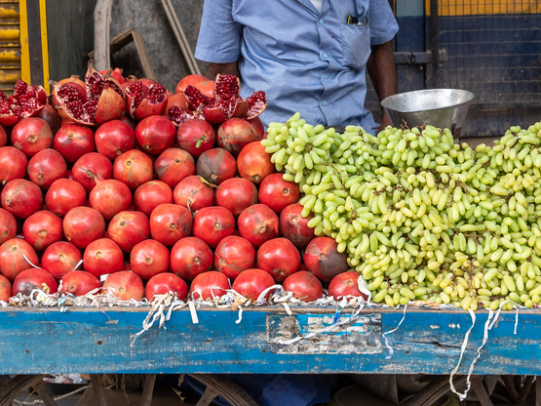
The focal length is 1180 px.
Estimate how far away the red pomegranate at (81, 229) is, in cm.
343.8
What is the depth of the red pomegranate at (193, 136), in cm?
363.7
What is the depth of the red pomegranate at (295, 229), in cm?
342.0
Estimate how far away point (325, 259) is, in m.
3.35
